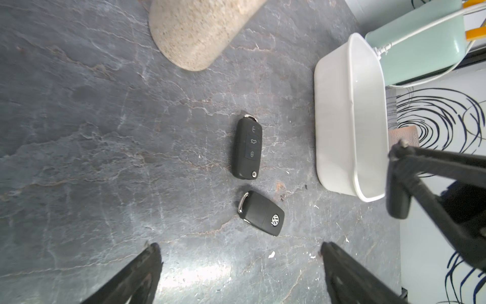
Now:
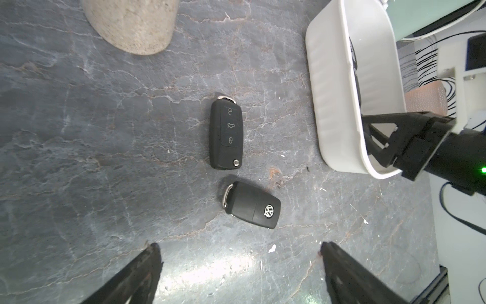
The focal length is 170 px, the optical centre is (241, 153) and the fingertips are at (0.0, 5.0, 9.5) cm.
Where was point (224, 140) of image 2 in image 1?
[247, 153]
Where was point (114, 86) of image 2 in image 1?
[164, 94]
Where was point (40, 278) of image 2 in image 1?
[84, 258]
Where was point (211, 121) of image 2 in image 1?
[237, 135]
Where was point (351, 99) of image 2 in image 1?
[350, 130]
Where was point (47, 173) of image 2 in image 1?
[102, 163]
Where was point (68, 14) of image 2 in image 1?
[136, 27]
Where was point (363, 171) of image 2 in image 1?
[352, 193]
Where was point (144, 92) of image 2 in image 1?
[186, 102]
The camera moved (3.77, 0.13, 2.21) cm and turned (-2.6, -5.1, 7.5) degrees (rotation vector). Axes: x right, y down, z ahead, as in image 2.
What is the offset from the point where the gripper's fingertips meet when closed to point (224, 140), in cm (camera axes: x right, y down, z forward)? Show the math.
In image 1: (247, 153)
Lens distortion: small
With the camera's turn undone = (247, 153) rotated by (2.6, 5.1, -7.5) degrees = (262, 143)
Shift in x = 262 - 224 = 38 px
Pixels from centre = 262 - 241 = 21 px
Depth = (focal length * move right - pixels from centre * move ahead) / shift = (170 * 3.77 - 21 * 2.21) / 38 = (640.9 - 46.41) / 38 = 594.49 / 38 = 15.6 cm
Right of the camera = (x - centre x) * depth / focal length = (224 - 241) * 15.6 / 170 = -1.6 cm
Down from the camera = (y - centre y) * depth / focal length = (140 - 153) * 15.6 / 170 = -1.2 cm
From the fingertips = (right, down, depth) - fingertips = (-1.6, -1.2, 15.6) - (0.0, 5.0, 9.5) = (-1.6, -6.2, 6.1) cm
If I closed now, would that point be between the fingertips? no
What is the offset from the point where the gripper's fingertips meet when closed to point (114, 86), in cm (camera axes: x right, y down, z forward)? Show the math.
In image 1: (164, 94)
Lens distortion: small
With the camera's turn undone = (164, 94) rotated by (2.6, 5.1, -7.5) degrees = (173, 97)
Shift in x = 173 - 114 = 59 px
Pixels from centre = 173 - 241 = -68 px
Depth = (focal length * move right - pixels from centre * move ahead) / shift = (170 * 3.77 - (-68) * 2.21) / 59 = (640.9 - (-150.28)) / 59 = 791.18 / 59 = 13.4 cm
Right of the camera ~ -10.0 cm
Down from the camera ~ -5.0 cm
From the fingertips = (right, down, depth) - fingertips = (-10.0, -5.0, 13.4) - (0.0, 5.0, 9.5) = (-10.0, -10.0, 3.9) cm
If I closed now, would that point be between the fingertips? no
